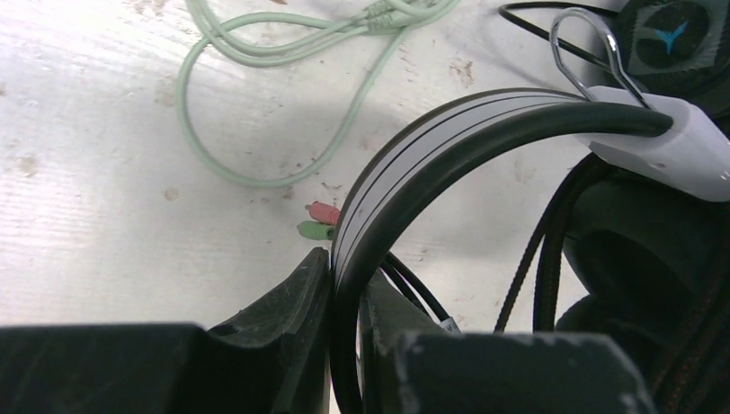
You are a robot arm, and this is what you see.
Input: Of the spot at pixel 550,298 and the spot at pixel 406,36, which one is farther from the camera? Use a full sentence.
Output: From the camera's viewpoint, the farther of the spot at pixel 406,36 and the spot at pixel 550,298 is the spot at pixel 406,36.
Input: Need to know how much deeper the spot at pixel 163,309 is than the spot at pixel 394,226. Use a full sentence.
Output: The spot at pixel 163,309 is farther from the camera than the spot at pixel 394,226 by 11 cm.
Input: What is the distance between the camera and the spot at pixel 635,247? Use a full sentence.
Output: The camera depth at the spot at pixel 635,247 is 14 cm.
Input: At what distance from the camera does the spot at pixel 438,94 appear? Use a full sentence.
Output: The distance between the lens and the spot at pixel 438,94 is 25 cm.
